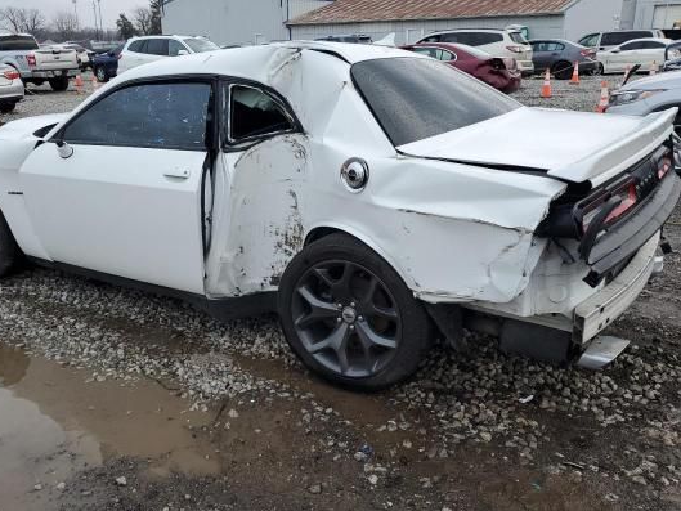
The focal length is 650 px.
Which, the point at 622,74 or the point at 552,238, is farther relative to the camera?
the point at 622,74

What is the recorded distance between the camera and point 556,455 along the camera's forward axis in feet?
9.48

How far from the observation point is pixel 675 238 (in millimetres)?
5733

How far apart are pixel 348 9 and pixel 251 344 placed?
41018mm

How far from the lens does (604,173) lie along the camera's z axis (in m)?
2.71

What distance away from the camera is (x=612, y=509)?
2.57 metres

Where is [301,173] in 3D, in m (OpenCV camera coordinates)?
(-0.19, -0.41, 3.27)

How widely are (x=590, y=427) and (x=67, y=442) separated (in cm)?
248

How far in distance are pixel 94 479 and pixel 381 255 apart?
1.61 m

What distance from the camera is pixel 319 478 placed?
278cm

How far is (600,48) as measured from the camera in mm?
25906

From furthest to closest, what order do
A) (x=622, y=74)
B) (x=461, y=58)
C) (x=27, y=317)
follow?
(x=622, y=74)
(x=461, y=58)
(x=27, y=317)

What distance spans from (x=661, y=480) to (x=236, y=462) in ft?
5.87

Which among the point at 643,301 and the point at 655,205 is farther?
the point at 643,301

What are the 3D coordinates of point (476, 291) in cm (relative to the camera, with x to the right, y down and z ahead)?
(56, 15, 272)

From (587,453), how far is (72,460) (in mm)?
2313

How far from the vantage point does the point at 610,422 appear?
3107mm

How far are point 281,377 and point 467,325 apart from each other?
108cm

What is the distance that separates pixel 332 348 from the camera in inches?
133

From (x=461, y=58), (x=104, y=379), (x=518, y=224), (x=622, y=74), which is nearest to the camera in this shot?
(x=518, y=224)

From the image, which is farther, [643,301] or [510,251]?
[643,301]

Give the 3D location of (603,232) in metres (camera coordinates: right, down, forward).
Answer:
(1.10, -0.10, 2.79)

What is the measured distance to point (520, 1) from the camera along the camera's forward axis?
36.8 meters
